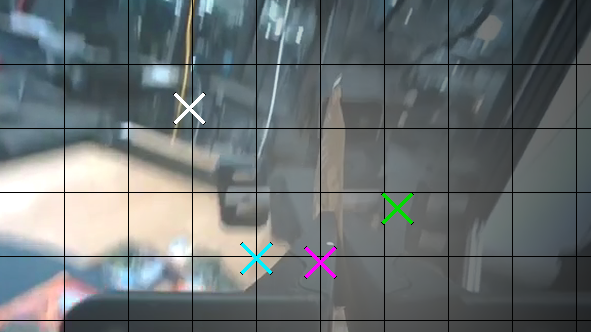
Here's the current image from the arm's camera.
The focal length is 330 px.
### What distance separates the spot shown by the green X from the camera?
21 cm.

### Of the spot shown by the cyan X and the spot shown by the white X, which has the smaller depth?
The spot shown by the cyan X.

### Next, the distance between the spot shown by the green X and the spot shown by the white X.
241 cm.

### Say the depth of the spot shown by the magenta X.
7 cm.

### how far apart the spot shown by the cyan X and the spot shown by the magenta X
43 cm.

